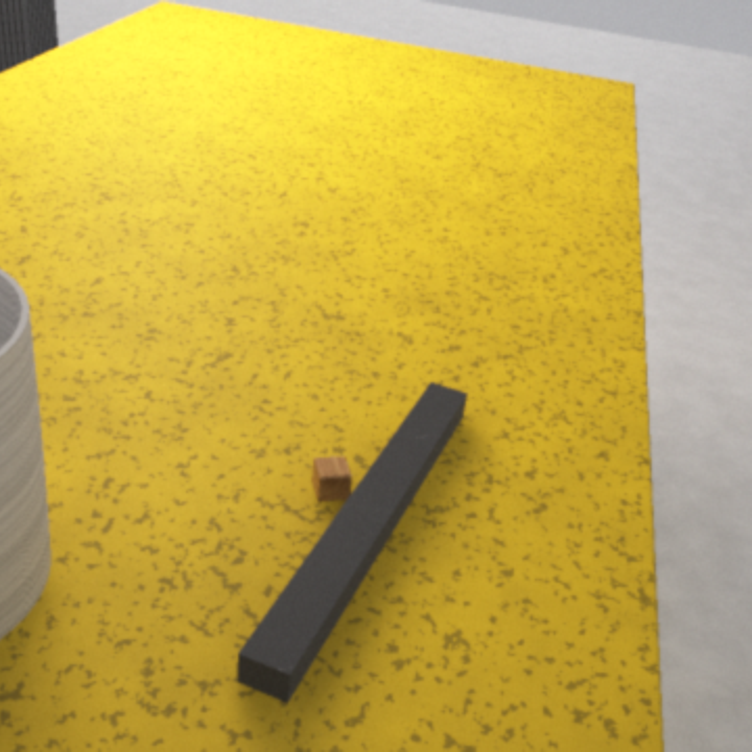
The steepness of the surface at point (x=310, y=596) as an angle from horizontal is 0°.
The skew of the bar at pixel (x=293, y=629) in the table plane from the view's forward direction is 19°.
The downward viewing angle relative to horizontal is 33°.
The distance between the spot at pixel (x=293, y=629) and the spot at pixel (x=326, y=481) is 10.5 cm.
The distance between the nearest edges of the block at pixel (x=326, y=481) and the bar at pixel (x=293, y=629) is 0.6 cm.
